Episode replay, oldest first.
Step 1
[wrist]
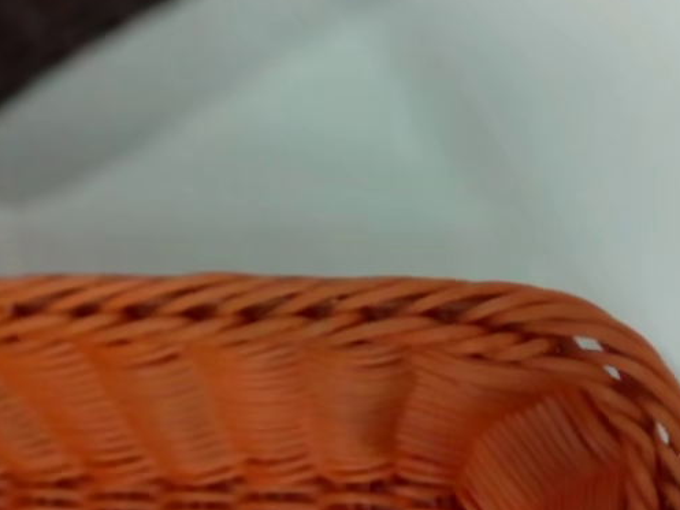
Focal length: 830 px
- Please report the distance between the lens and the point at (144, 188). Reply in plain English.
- Roughly 30.9cm from the viewpoint.
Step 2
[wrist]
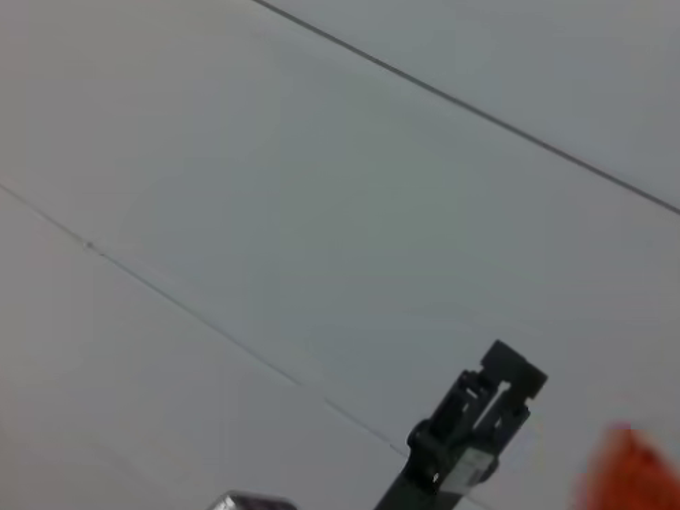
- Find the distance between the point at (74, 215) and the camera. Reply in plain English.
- About 86.1cm from the camera.
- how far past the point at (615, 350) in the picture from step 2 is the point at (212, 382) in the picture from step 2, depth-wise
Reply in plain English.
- Looks like 26.5cm.
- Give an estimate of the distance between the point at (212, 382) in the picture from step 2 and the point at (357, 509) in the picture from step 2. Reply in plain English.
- It's about 19.5cm.
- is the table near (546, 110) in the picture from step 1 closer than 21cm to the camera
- no
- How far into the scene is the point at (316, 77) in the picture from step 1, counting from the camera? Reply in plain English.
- It's roughly 31.5cm from the lens.
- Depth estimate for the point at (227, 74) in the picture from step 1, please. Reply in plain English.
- Estimated at 31.7cm.
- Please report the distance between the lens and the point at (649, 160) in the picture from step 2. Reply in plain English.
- That's 52.4cm.
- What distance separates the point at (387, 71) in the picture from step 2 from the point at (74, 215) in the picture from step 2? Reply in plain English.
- Roughly 41.3cm.
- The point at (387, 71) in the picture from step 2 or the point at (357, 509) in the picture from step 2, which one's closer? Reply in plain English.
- The point at (387, 71) in the picture from step 2, I think.
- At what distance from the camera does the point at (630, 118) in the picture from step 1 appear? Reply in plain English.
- It's about 30.6cm away.
